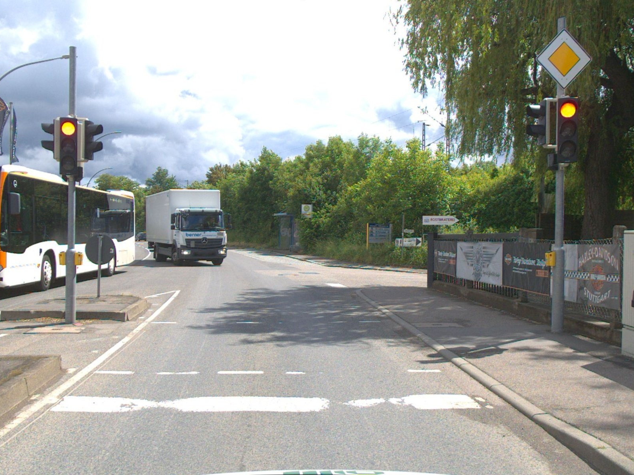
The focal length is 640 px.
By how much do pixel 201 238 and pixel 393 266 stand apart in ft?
33.1

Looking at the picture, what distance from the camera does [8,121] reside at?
32.2 meters

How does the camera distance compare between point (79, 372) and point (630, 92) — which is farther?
point (630, 92)

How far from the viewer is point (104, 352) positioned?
7904 mm

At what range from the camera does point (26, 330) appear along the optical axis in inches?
383

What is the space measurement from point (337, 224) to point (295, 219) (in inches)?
192

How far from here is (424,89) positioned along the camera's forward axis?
19056 millimetres

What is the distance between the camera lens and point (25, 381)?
562cm

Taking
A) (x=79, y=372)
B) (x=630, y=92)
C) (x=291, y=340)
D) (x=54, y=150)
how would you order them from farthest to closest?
(x=630, y=92) → (x=54, y=150) → (x=291, y=340) → (x=79, y=372)

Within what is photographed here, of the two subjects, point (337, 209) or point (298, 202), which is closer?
point (337, 209)

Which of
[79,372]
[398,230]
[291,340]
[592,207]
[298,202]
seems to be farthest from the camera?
[298,202]

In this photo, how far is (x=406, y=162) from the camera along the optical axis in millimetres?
36810

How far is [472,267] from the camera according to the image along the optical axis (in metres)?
14.1

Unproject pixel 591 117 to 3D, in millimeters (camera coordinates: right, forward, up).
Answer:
(7785, 18370, 3249)

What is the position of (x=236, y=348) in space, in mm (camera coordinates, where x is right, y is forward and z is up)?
(-1050, 8343, -1388)

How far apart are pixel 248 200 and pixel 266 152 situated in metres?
4.87

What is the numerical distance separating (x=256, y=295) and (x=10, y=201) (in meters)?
5.97

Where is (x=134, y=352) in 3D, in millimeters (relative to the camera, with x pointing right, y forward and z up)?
(-2313, 8066, -1387)

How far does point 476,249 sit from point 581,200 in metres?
9.27

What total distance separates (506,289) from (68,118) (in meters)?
8.93

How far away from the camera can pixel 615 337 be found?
8.35 metres

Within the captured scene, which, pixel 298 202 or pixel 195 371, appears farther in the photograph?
pixel 298 202

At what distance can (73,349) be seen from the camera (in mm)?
8168
